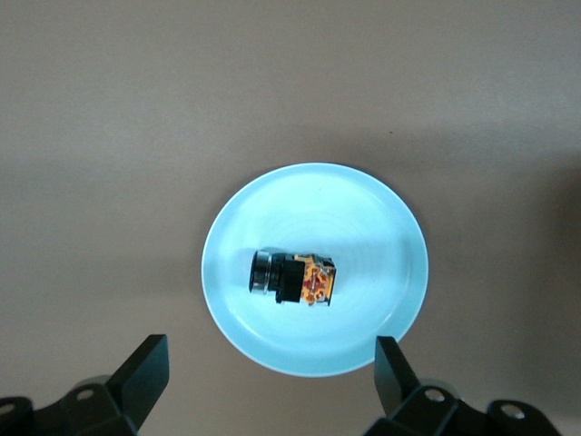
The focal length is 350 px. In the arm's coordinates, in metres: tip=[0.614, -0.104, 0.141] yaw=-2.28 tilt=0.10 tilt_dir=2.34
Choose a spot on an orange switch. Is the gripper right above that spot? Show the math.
Orange switch: at (296, 279)
Going straight down, the gripper lands at: (281, 274)
Gap right in the picture ≈ 0.011 m
Gap up in the picture ≈ -0.004 m
Picture right, in the arm's axes = (cos(yaw), sin(yaw)) = (cos(-2.28), sin(-2.28)) = (-0.651, -0.759)
Picture up, in the arm's axes = (-sin(yaw), cos(yaw)) = (0.759, -0.651)
Move = gap right * picture right + gap up * picture up = 0.011 * (-0.651, -0.759) + (-0.004) * (0.759, -0.651) = (-0.010, -0.006) m
New position = tip + move = (0.614, -0.104) + (-0.010, -0.006) = (0.604, -0.110) m
Length of the move = sqrt((-0.010)^2 + (-0.006)^2) = 0.012 m
Lined up (within 0.02 m)? 0.012 < 0.02, so yes
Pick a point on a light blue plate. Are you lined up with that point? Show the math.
Light blue plate: at (382, 235)
Going straight down, the gripper lands at: (281, 274)
Gap right in the picture ≈ 0.084 m
Gap up in the picture ≈ 0.025 m
Picture right, in the arm's axes = (cos(yaw), sin(yaw)) = (cos(-2.28), sin(-2.28)) = (-0.651, -0.759)
Picture up, in the arm's axes = (-sin(yaw), cos(yaw)) = (0.759, -0.651)
Move = gap right * picture right + gap up * picture up = 0.084 * (-0.651, -0.759) + 0.025 * (0.759, -0.651) = (-0.036, -0.080) m
New position = tip + move = (0.614, -0.104) + (-0.036, -0.080) = (0.578, -0.184) m
Length of the move = sqrt((-0.036)^2 + (-0.080)^2) = 0.088 m
Lined up (within 0.02 m)? 0.088 >= 0.02, so no
